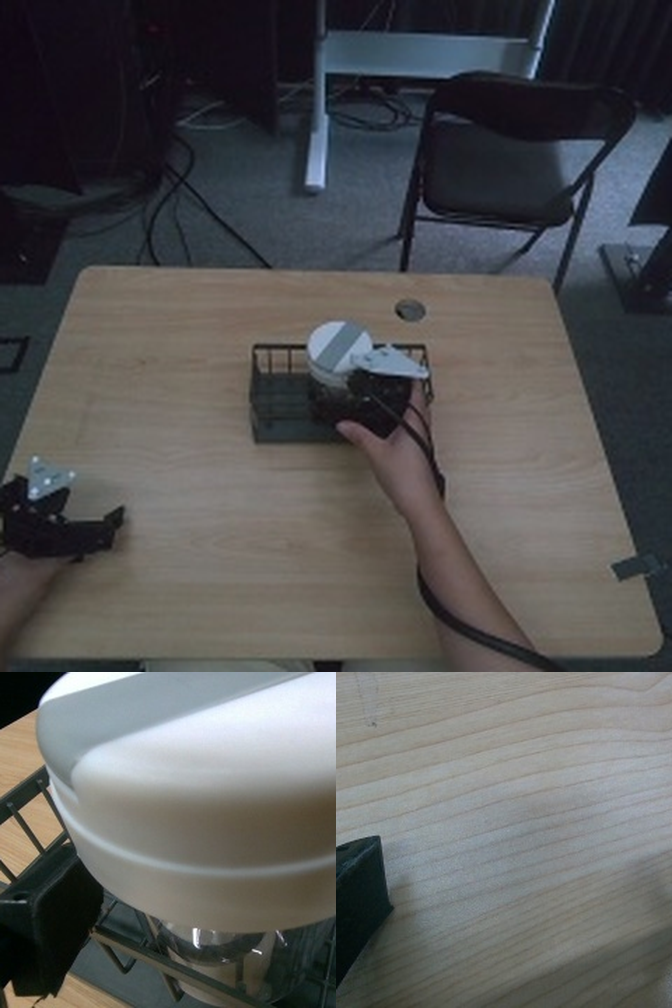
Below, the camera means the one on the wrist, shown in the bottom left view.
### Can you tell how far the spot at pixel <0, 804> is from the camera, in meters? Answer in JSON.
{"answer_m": 0.150}

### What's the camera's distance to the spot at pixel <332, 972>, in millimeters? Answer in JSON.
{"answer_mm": 163}

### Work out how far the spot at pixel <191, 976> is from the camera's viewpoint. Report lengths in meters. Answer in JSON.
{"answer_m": 0.083}

